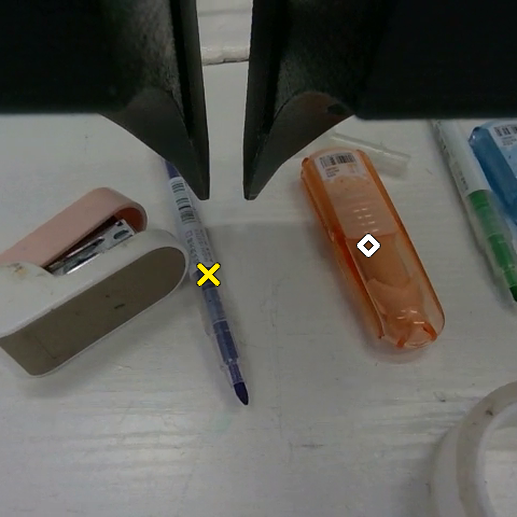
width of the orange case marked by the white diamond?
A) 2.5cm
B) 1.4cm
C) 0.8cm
A) 2.5cm
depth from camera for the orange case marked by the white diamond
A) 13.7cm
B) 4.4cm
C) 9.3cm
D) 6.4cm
A) 13.7cm
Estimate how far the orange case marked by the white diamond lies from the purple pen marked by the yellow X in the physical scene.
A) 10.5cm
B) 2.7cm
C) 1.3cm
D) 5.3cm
D) 5.3cm
